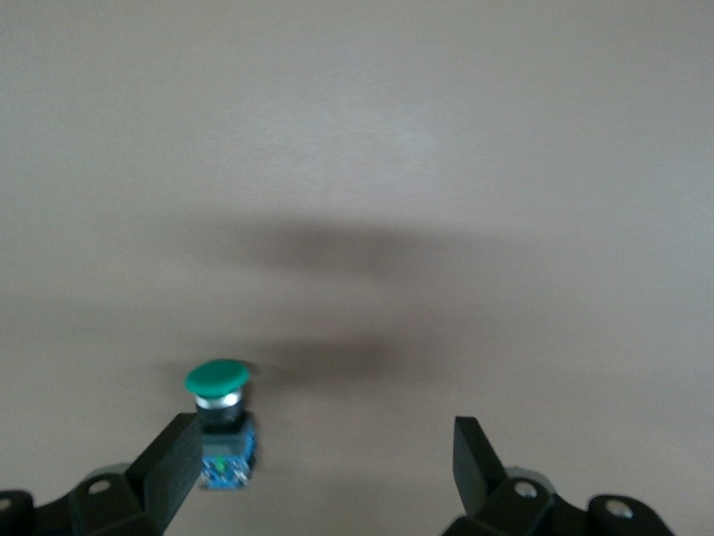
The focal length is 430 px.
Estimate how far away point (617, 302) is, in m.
0.29
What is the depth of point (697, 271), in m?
0.29
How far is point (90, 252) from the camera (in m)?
0.28
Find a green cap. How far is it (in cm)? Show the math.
Pixel: (216, 379)
Edge pixels: (189, 390), (245, 366)
Span in pixels = √((245 - 189)² + (390 - 366)²) = 61 px
True span ≈ 3.6 cm
Depth = focal length · true span / span in pixels = 430 · 3.6 / 61 = 25.4 cm
